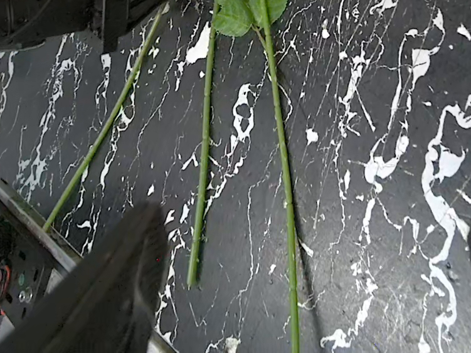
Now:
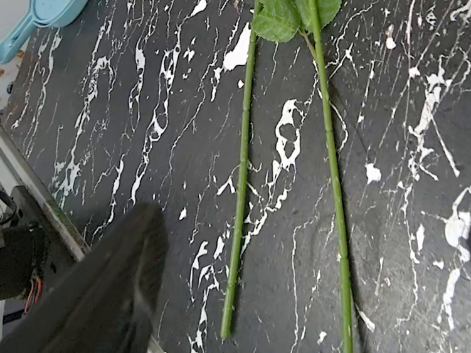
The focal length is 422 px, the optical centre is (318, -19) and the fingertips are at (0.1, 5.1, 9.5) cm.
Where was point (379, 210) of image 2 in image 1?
[317, 163]
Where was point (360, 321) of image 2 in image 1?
[302, 251]
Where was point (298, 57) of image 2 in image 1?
[251, 49]
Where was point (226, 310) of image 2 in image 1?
[191, 263]
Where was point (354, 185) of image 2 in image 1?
[297, 147]
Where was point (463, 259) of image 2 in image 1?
[377, 191]
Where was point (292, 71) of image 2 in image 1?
[246, 61]
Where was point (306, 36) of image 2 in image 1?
[258, 30]
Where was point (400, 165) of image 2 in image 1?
[332, 127]
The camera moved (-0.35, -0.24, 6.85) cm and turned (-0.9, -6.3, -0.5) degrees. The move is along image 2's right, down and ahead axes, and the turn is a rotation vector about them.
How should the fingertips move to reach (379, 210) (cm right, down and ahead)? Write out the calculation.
In image 1: (317, 163)
Lens distortion: small
With the camera's turn undone = (317, 163) rotated by (0.9, 6.3, 0.5) degrees = (362, 156)
Parallax in y = 156 - 210 = -54 px
Pixels from centre = 156 - (-19) = 175 px
Depth = (focal length × move down - pixels from centre × move ahead) / parallax = (422 × (-0.24) - 175 × 6.85) / (-54) = (-101.28 - 1198.75) / (-54) = -1300.03 / (-54) = 24.1 cm
Right of the camera ≈ 3.5 cm
Down from the camera ≈ 12.2 cm
From the fingertips = (right, down, depth) - fingertips = (3.5, 12.2, 24.1) - (0.1, 5.1, 9.5) = (3.4, 7.1, 14.6) cm
Between the fingers? no
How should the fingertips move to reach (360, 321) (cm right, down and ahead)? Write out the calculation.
In image 1: (302, 251)
Lens distortion: small
With the camera's turn undone = (302, 251) rotated by (0.9, 6.3, 0.5) degrees = (346, 242)
Parallax in y = 242 - 321 = -79 px
Pixels from centre = 242 - (-19) = 261 px
Depth = (focal length × move down - pixels from centre × move ahead) / parallax = (422 × (-0.24) - 261 × 6.85) / (-79) = (-101.28 - 1787.85) / (-79) = -1889.13 / (-79) = 23.9 cm
Right of the camera ≈ 2.4 cm
Down from the camera ≈ 18.0 cm
From the fingertips = (right, down, depth) - fingertips = (2.4, 18.0, 23.9) - (0.1, 5.1, 9.5) = (2.3, 12.9, 14.4) cm
Between the fingers? no
